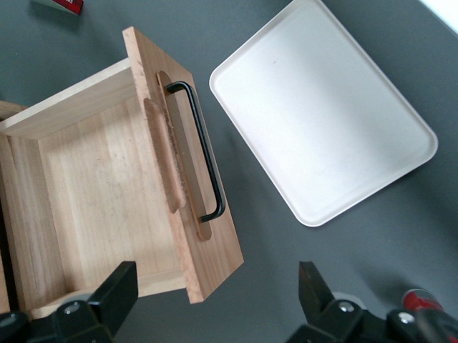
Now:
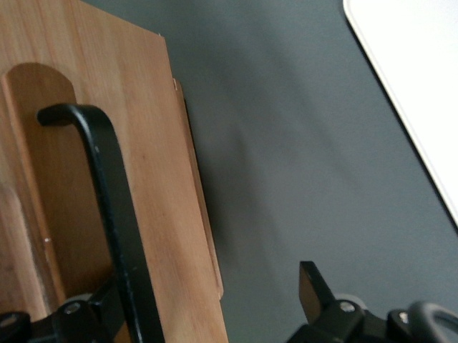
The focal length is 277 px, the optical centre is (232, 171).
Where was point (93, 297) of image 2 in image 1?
on the gripper
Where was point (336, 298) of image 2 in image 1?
on the gripper
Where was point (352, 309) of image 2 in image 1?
on the gripper
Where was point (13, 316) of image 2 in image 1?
on the gripper
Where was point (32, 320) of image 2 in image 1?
on the gripper
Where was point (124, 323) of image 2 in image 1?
on the gripper
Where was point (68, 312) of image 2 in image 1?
on the gripper
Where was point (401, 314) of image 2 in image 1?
on the gripper
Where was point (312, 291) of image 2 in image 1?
on the gripper
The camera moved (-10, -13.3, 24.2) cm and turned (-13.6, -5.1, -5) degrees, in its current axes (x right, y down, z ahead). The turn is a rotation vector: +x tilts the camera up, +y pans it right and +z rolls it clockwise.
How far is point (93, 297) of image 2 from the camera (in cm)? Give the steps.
In image 1: it moves with the camera, so can't triangulate
Depth by eye ≈ 10.7 cm
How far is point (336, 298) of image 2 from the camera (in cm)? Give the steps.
In image 1: it moves with the camera, so can't triangulate
Depth by eye ≈ 10.4 cm
